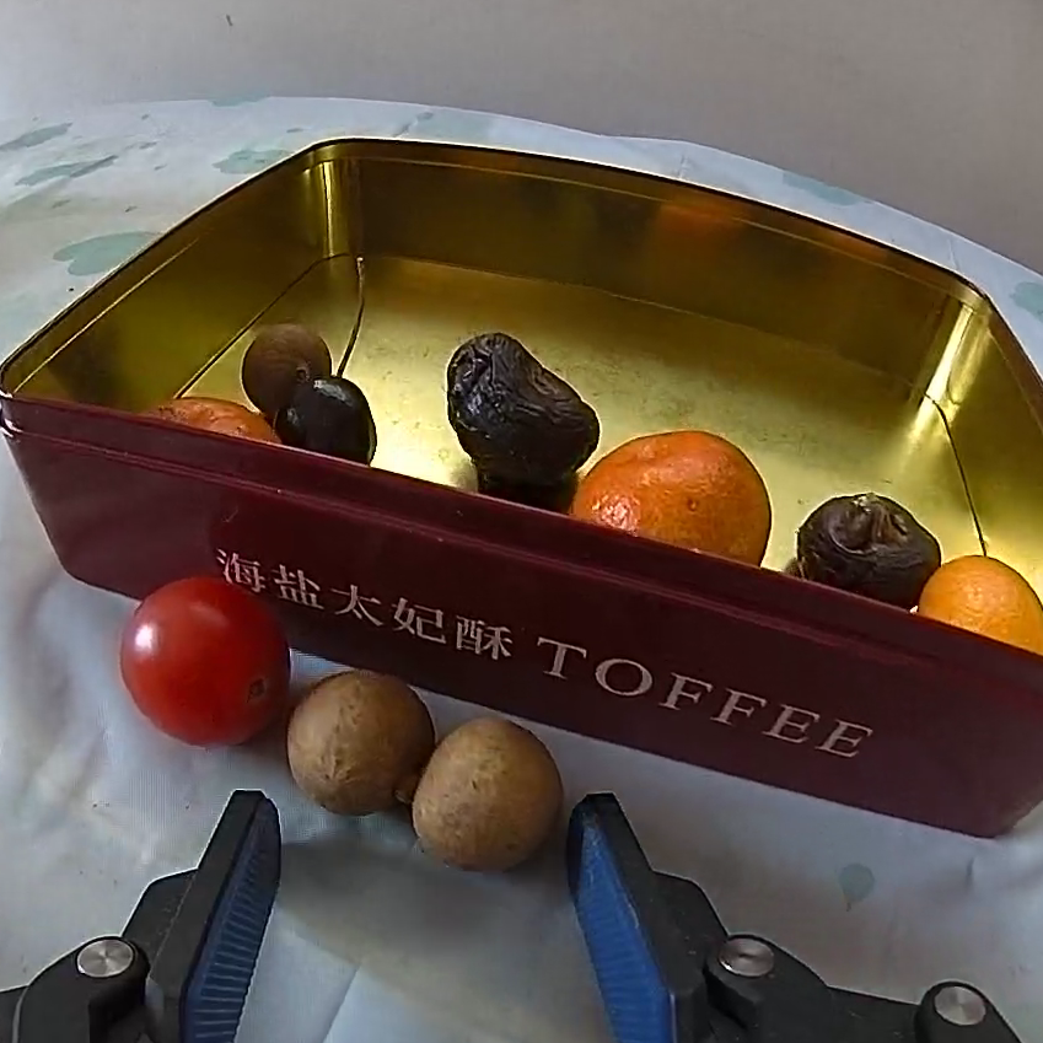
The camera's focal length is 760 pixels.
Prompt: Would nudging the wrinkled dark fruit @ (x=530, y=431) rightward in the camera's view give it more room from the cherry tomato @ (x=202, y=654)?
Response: yes

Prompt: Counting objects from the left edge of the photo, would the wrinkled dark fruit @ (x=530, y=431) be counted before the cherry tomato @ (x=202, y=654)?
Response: no

